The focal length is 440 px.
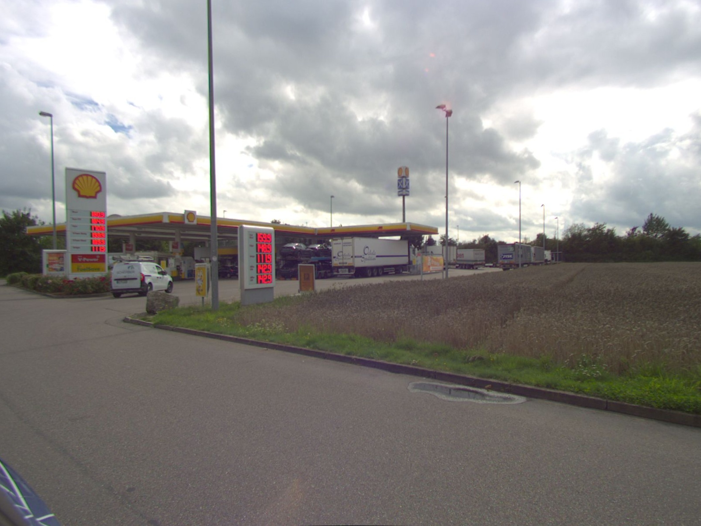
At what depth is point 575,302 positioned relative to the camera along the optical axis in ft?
29.5

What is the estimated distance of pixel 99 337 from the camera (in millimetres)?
9459

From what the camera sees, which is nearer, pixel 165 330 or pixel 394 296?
pixel 165 330

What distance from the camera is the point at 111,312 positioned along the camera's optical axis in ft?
49.1

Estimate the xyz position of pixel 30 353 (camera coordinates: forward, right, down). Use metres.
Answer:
(7.72, -5.59, 1.53)

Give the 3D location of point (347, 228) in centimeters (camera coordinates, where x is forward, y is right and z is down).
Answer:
(5263, -39, -406)

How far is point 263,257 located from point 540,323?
9864 millimetres

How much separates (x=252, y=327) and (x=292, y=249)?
106ft

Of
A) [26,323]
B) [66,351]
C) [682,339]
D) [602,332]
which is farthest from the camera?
[26,323]

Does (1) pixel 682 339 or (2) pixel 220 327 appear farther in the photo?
(2) pixel 220 327

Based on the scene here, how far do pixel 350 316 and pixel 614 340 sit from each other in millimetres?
5312

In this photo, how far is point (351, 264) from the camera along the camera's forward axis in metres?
42.5

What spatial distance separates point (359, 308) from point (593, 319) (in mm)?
5711

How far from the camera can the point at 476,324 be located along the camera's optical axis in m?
7.90

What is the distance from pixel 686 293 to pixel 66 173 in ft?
95.6

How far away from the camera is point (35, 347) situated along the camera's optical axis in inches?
324

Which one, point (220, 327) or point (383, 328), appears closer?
point (383, 328)

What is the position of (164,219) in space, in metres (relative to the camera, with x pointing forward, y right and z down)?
(36.30, -15.32, -3.49)

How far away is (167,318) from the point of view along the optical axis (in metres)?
11.2

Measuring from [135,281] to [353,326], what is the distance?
1706 centimetres

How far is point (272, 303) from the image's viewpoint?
1251 centimetres

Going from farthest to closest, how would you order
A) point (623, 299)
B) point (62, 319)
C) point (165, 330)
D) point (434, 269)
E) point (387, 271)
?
1. point (387, 271)
2. point (434, 269)
3. point (62, 319)
4. point (165, 330)
5. point (623, 299)

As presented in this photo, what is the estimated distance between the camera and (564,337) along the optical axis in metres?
6.02
